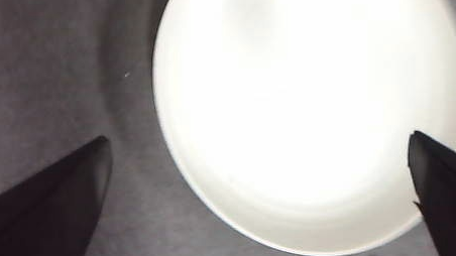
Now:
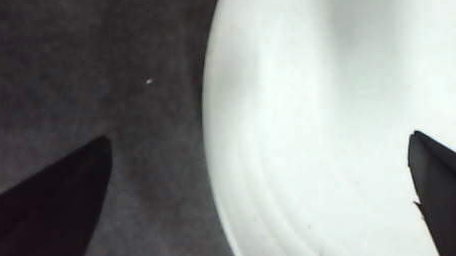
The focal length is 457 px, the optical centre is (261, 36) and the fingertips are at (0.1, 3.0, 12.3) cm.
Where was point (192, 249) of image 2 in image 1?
[151, 174]
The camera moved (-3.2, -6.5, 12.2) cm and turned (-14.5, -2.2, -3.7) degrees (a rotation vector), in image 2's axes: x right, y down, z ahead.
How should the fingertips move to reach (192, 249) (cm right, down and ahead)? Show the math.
Same point in image 1: (151, 174)
Lens distortion: small
Corrected for the turn = (151, 174) rotated by (14.5, 2.2, 3.7) degrees = (169, 47)
Shift in y = 47 - 249 = -202 px
Pixels from centre = 47 - 36 = 11 px
Depth = (focal length * move down - pixels from centre * move ahead) / shift = (457 * (-6.5) - 11 * 12.2) / (-202) = (-2970.5 - 134.2) / (-202) = -3104.7 / (-202) = 15.4 cm
Right of the camera = (x - centre x) * depth / focal length = (192 - 261) * 15.4 / 457 = -2.3 cm
Down from the camera = (y - centre y) * depth / focal length = (249 - 36) * 15.4 / 457 = 7.2 cm
From the fingertips = (right, down, depth) - fingertips = (-2.3, 7.2, 15.4) - (0.1, 3.0, 12.3) = (-2.4, 4.2, 3.1) cm
Would the fingertips close on that exact spot? no
